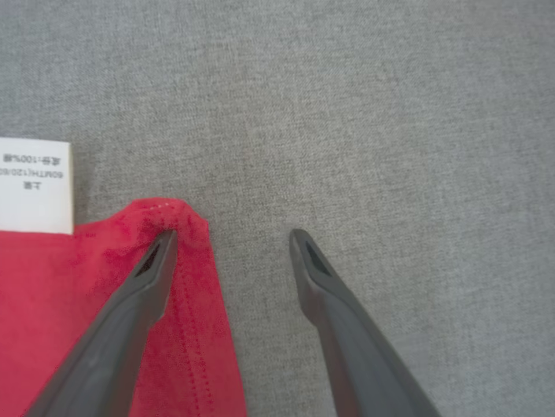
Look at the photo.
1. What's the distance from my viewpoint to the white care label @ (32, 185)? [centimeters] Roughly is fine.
It's 9cm away.
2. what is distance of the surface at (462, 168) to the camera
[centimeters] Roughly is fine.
The camera is 12cm from the surface at (462, 168).
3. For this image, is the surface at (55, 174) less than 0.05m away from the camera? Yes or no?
No.
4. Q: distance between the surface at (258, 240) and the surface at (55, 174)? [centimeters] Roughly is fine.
Best guess: 8cm.
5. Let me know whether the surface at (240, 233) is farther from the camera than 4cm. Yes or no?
Yes.
